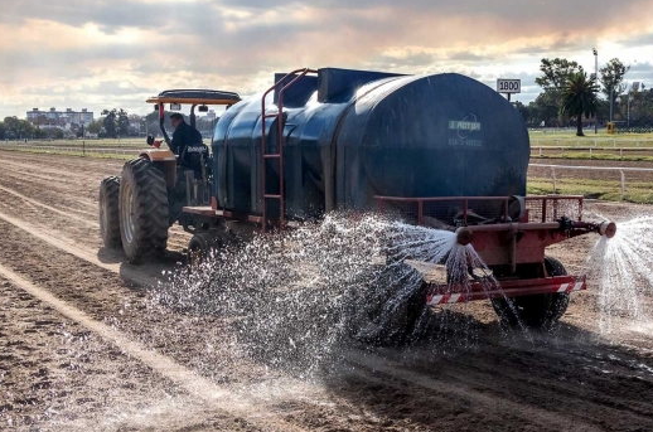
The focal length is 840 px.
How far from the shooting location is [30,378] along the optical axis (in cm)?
678

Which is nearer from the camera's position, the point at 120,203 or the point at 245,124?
the point at 245,124

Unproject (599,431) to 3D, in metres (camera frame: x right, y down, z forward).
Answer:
(1.76, 1.39, 5.34)

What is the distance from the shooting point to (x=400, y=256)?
7523 mm

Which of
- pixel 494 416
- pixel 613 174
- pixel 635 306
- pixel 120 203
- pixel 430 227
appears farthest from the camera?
pixel 613 174

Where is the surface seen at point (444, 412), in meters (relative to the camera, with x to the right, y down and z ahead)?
(0.82, 1.37, 5.79)

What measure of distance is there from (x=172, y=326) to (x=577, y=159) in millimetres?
30465

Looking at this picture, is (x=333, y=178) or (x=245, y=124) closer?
(x=333, y=178)

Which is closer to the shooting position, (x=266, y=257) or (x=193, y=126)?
(x=266, y=257)

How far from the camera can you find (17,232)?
1689 cm

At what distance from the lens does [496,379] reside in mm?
6566

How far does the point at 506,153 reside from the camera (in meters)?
8.87

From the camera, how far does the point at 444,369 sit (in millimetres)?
6893

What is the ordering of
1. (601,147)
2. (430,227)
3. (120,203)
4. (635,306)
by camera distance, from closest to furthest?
1. (430,227)
2. (635,306)
3. (120,203)
4. (601,147)

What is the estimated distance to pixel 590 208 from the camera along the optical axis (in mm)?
19000

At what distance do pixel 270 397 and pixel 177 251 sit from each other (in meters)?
7.99

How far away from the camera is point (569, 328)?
27.4 ft

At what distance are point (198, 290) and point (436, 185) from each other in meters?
3.50

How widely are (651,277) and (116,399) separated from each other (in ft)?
25.0

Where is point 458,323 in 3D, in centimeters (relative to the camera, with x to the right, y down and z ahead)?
(136, 111, 859)

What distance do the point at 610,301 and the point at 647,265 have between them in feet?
8.69

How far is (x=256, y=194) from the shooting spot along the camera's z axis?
33.7 feet

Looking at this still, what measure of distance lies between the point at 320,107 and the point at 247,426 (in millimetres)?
4279
